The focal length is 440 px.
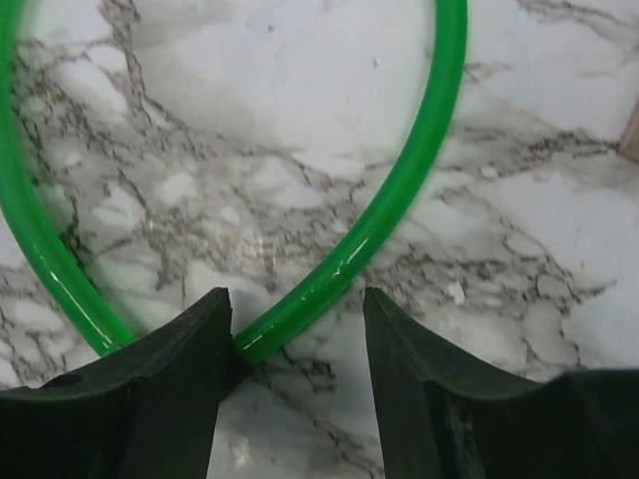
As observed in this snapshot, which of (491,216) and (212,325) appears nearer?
(212,325)

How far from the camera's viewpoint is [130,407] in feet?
0.217

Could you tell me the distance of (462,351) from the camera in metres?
0.091

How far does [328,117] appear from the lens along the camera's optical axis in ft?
0.556

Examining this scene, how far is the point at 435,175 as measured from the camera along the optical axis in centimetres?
16.6

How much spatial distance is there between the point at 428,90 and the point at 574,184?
0.216ft

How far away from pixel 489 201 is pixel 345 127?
2.41 inches

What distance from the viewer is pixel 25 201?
0.518 ft

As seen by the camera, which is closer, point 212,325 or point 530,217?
point 212,325

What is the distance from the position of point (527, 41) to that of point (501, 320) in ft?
0.357

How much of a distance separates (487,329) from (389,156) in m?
0.074

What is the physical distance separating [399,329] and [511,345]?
7.8cm

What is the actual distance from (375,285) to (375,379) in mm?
49

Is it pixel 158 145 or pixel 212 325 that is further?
pixel 158 145

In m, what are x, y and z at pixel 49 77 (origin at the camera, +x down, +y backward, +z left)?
(-0.065, -0.173, 0.108)

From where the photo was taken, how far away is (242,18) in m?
0.174

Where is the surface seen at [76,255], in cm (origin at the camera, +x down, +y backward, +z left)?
(0.6, -16.5, 9.3)

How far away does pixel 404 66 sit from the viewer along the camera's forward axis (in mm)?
171

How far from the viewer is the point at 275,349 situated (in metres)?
0.156

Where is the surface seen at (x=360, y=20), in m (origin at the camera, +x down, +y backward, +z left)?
(-0.087, -0.173, -0.016)

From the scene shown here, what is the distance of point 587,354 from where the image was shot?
15.8 centimetres
